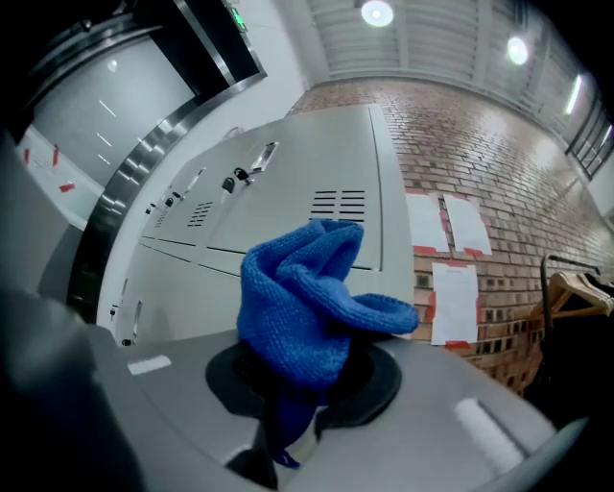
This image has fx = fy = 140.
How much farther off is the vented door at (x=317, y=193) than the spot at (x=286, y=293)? 0.133 m
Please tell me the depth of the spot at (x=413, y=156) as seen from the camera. 0.715 m
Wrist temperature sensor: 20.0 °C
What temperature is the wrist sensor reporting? The wrist sensor is reporting 20.0 °C.
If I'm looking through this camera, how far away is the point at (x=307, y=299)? 0.060 m
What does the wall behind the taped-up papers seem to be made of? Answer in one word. Brick
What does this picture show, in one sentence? It shows a wide-angle view of a gripper with a blue cloth in a room with light-coloured lockers and a brick wall.
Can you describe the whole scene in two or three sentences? A gripper holds a crumpled blue cloth in front of pale metal lockers with vent slots and keys in their locks. To the right, white sheets of paper are fixed with red tape to a brick wall, near a rack with hangers. Bright lights hang from the ceiling above.
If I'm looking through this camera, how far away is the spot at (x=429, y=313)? 0.401 m
